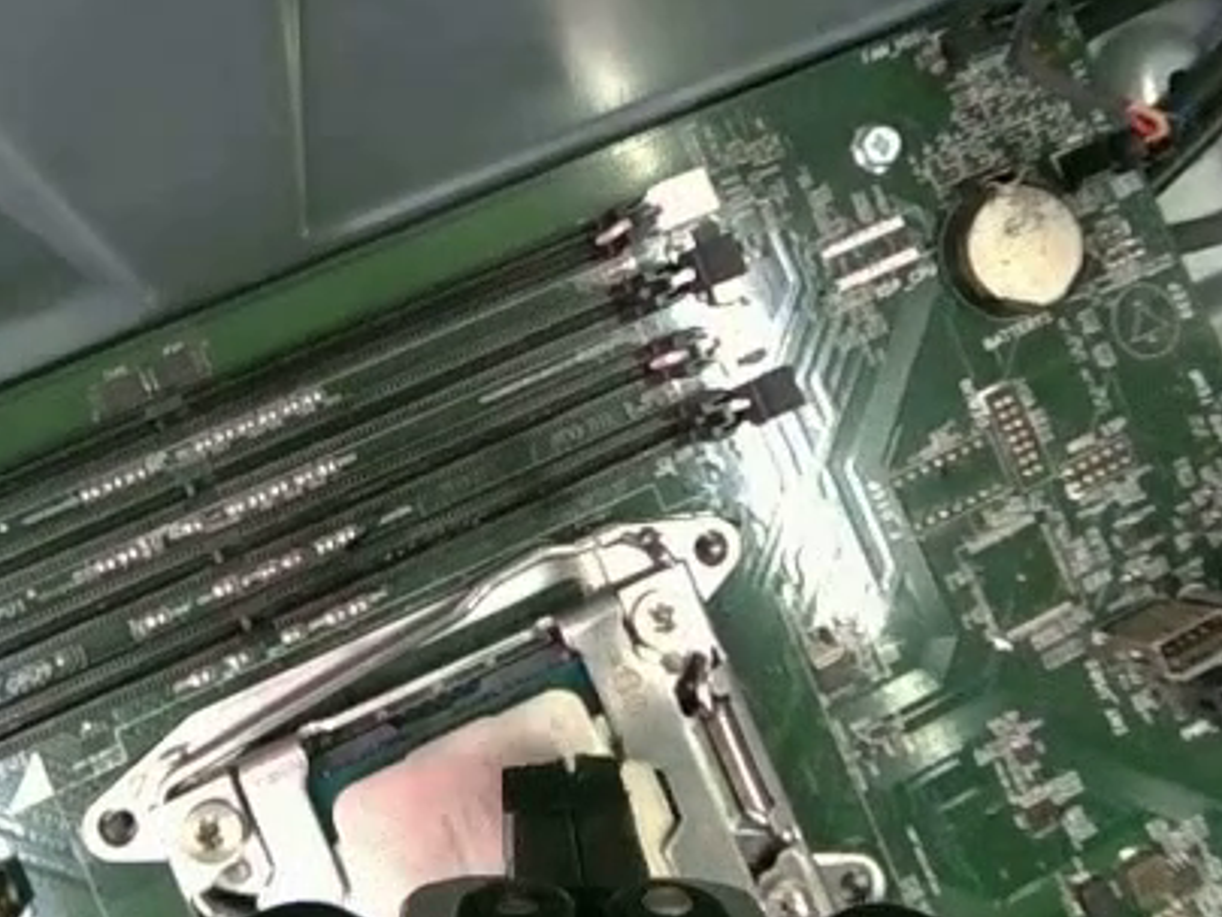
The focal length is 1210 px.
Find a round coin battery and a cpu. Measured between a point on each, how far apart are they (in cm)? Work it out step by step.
Round coin battery: at (1014, 243), depth ≈ 19.0 cm
Cpu: at (428, 800), depth ≈ 16.6 cm
Gap in the image plane ≈ 12.1 cm
Depth gap = 19.0 - 16.6 = 2.4 cm
Distance = √(gap in the image plane² + depth gap²) = √(12.1² + 2.4²) = 12.3 cm
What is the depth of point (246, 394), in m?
0.174
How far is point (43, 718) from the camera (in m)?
0.166
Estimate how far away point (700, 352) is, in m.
0.176
